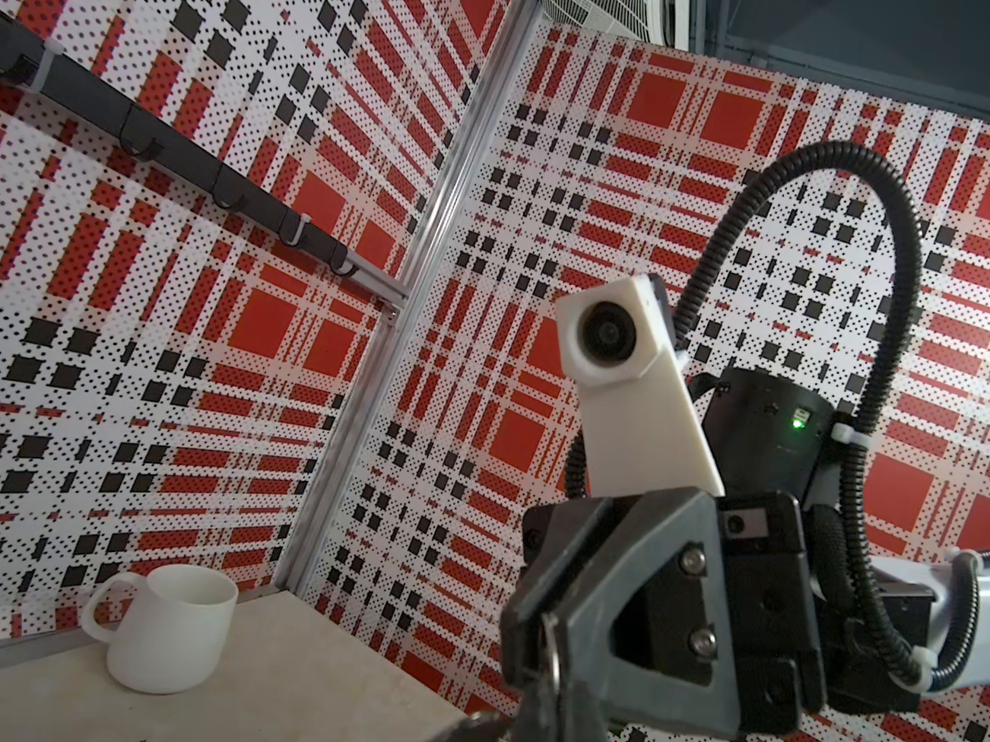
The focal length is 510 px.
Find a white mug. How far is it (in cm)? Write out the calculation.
Position in the image: (164, 632)
Endpoints: (82, 629), (229, 629)
Size in the image = 229 - 82 = 147 px
Actual size ~ 13.9 cm
Distance = focal length * actual size / size in the image = 510 * 13.9 / 147 = 48.2 cm
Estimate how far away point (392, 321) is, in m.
0.816
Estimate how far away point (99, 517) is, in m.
0.549
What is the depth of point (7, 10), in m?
0.340
